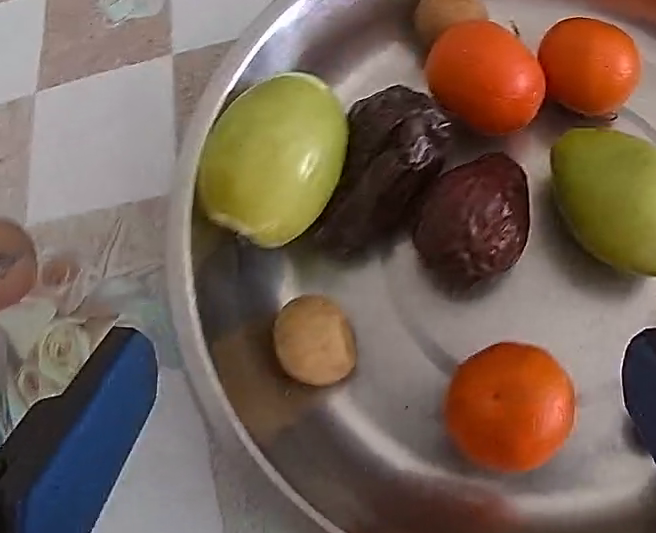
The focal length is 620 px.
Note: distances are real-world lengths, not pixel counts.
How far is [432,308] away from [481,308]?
0.016m

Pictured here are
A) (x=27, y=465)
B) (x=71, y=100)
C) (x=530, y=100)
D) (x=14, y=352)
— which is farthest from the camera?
(x=71, y=100)

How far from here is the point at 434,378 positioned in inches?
7.35

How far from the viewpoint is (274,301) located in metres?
0.195

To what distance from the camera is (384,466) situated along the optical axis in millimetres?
178

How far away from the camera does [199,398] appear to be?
164mm

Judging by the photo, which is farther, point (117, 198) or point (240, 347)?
point (117, 198)

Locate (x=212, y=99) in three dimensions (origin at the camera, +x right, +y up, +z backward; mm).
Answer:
(-37, 52, -186)

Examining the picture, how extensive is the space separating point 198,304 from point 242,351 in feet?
0.063

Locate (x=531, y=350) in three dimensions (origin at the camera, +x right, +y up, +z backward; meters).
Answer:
(0.055, -0.024, -0.160)

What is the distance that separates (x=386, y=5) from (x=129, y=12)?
4.56 inches

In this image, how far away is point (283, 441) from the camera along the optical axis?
0.547 ft

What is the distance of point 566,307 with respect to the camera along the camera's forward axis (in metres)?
0.186

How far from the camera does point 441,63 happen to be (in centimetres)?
18.5

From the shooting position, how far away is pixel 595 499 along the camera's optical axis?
166 millimetres

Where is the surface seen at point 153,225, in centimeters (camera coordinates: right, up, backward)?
(-6.3, 1.3, -21.4)

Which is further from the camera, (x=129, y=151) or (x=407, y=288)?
(x=129, y=151)

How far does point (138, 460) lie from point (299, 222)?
0.324ft

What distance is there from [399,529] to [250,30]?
0.526 feet

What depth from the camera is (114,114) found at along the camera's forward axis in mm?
230

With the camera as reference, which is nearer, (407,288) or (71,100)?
(407,288)

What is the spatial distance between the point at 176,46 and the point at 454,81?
0.390ft

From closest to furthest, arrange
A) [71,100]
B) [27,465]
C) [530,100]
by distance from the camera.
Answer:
[27,465]
[530,100]
[71,100]
